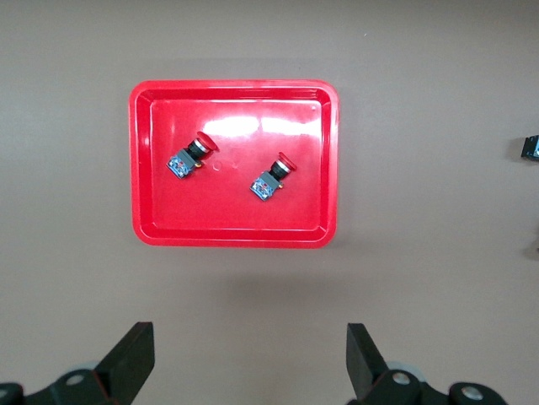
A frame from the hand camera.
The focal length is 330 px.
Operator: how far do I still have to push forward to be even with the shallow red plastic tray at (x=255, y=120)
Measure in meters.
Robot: 0.385 meters
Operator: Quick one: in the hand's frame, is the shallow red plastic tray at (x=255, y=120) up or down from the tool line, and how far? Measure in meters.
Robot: up: 0.169 meters
